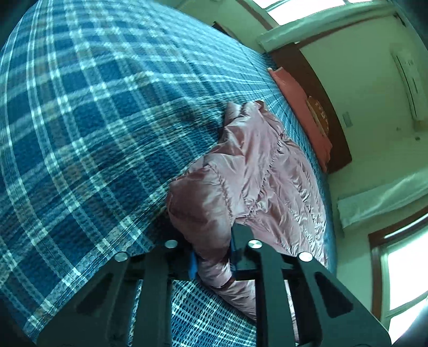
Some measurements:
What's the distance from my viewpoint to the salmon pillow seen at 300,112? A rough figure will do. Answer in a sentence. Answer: The salmon pillow seen at 300,112 has a depth from the camera of 112 centimeters.
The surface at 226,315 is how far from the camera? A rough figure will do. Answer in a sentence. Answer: From the viewpoint of this photo, the surface at 226,315 is 13 centimeters away.
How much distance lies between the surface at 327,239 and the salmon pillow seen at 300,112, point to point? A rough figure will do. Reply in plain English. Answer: Straight-line distance, the surface at 327,239 to the salmon pillow seen at 300,112: 94 centimeters.
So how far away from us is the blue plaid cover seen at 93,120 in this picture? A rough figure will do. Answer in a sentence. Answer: In this image, the depth of the blue plaid cover seen at 93,120 is roughly 10 centimeters.
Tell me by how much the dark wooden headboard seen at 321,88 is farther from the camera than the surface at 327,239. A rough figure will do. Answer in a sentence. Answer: From the camera, the dark wooden headboard seen at 321,88 is more distant than the surface at 327,239 by 62 centimeters.
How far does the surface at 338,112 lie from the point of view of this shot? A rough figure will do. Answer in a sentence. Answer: Along the camera's viewing axis, the surface at 338,112 is 135 centimeters out.
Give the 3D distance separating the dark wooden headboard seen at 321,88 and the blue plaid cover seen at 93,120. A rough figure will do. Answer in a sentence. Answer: The dark wooden headboard seen at 321,88 and the blue plaid cover seen at 93,120 sit about 187 centimeters from each other.
